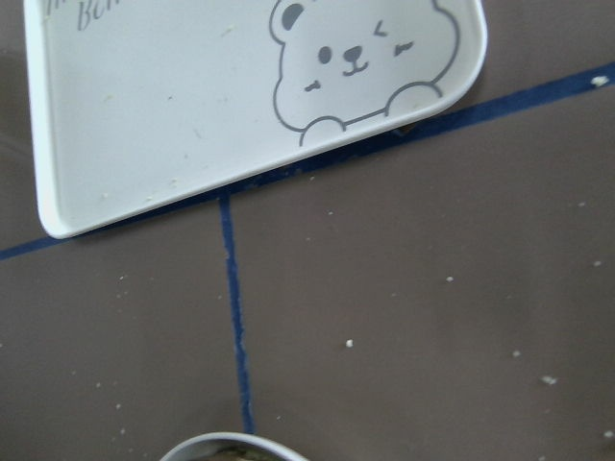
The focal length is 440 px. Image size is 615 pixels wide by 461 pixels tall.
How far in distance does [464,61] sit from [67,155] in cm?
34.0

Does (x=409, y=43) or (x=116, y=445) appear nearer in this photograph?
(x=409, y=43)

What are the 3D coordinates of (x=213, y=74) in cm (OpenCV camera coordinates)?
(-6.7, -10.9, 31.4)

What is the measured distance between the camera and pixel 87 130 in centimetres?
38.3

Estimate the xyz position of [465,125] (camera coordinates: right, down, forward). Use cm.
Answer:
(8.1, -5.4, 23.1)

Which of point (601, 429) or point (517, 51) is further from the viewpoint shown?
point (517, 51)

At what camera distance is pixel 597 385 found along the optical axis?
0.20 m

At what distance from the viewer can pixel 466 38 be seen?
230mm

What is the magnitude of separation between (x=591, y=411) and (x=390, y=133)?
0.546ft

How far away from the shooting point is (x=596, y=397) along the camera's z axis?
19.9cm

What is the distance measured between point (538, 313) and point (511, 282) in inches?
0.72

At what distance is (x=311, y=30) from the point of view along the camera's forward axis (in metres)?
0.28

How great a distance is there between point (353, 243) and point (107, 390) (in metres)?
0.25

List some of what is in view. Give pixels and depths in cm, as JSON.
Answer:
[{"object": "tray", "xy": [193, 114], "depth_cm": 32.3}]

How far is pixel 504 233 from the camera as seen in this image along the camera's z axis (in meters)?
0.22

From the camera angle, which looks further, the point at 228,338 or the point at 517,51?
the point at 228,338

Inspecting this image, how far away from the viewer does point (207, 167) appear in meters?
0.31

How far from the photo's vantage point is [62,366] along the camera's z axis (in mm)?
390
